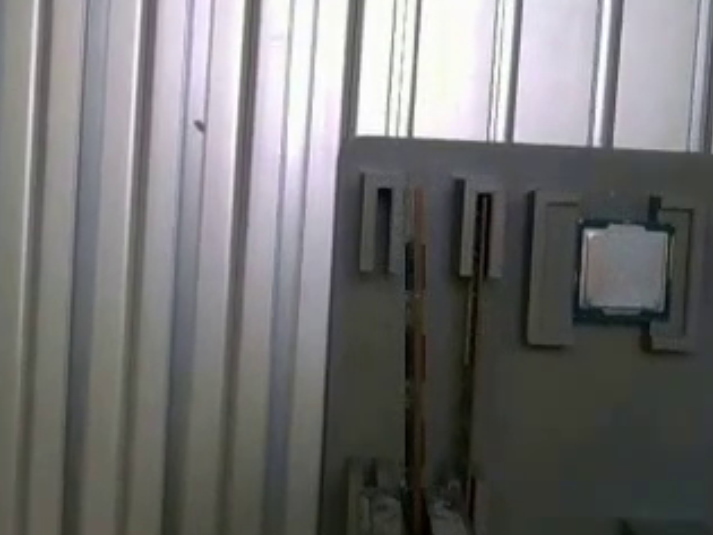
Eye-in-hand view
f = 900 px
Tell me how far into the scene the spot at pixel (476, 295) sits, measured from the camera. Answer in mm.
Depth: 337 millimetres.
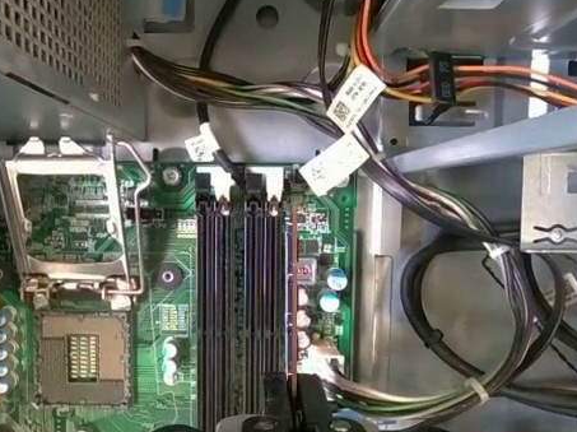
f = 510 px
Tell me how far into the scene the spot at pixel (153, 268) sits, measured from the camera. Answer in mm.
Depth: 216 millimetres.
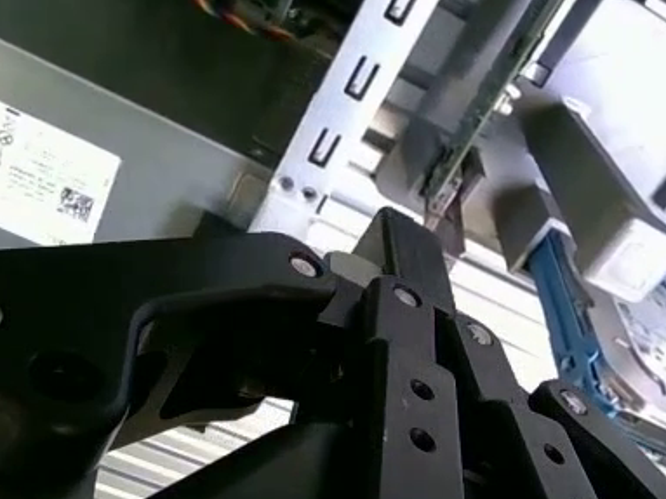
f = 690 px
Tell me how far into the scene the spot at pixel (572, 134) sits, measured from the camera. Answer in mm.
Depth: 322 millimetres.
